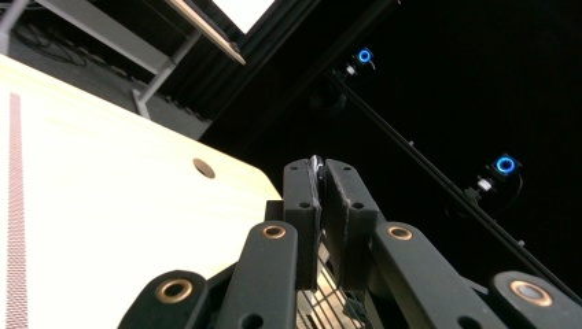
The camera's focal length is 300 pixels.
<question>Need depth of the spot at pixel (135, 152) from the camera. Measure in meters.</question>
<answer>0.41</answer>
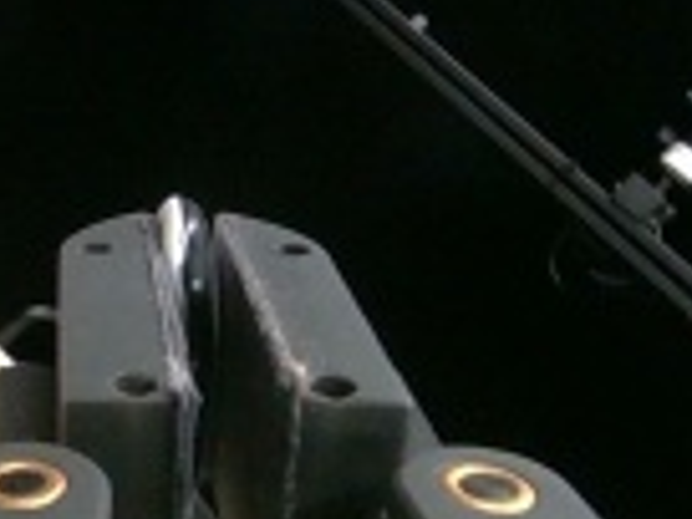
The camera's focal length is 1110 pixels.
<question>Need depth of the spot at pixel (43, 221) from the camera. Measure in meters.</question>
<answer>1.53</answer>
